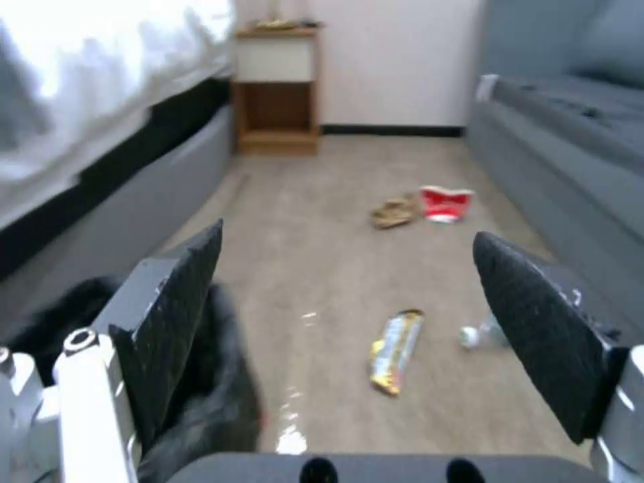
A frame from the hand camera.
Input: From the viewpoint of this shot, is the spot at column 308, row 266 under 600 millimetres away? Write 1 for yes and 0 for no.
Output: 0
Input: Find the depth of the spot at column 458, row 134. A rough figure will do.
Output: The spot at column 458, row 134 sits about 1504 millimetres away.
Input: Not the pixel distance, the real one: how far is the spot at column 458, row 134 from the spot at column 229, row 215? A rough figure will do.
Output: I'd say 1074 millimetres.
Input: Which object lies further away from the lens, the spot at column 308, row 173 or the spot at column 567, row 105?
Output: The spot at column 308, row 173 is farther.
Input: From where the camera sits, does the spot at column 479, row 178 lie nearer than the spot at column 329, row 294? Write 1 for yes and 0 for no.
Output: 0
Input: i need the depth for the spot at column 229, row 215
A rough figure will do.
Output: I'd say 1050 millimetres.
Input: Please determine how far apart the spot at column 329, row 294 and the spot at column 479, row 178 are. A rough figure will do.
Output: Roughly 738 millimetres in a straight line.
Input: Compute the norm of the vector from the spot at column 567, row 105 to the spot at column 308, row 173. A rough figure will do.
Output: Estimated: 811 millimetres.
